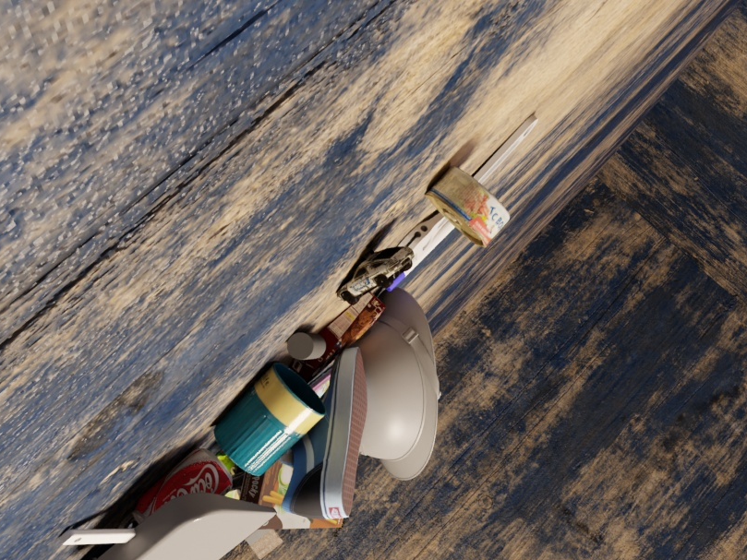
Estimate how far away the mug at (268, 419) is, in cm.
97.9
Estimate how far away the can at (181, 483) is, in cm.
95.3
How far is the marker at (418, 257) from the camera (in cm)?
113.9
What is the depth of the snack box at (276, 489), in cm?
109.3
